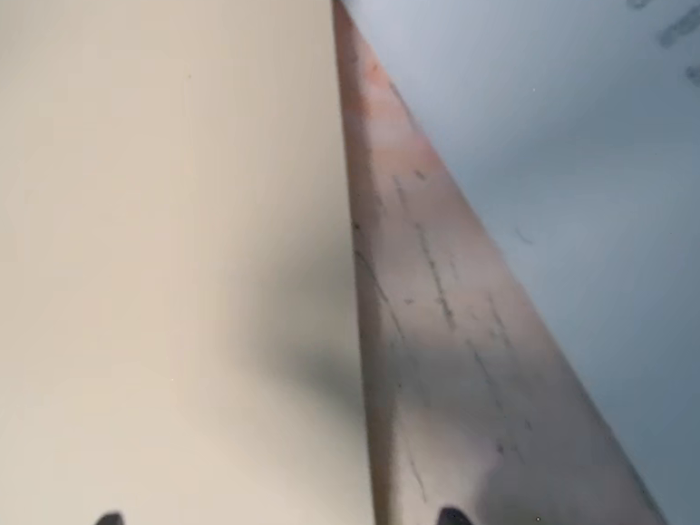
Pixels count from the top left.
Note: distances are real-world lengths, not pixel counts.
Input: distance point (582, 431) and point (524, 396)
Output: 0.3in
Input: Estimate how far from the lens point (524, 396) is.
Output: 4.0in
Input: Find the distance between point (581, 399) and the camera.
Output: 3.8in
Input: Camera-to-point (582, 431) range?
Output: 3.9in
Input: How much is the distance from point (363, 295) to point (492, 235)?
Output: 1.0in
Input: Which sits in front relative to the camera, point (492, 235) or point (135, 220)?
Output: Point (492, 235)
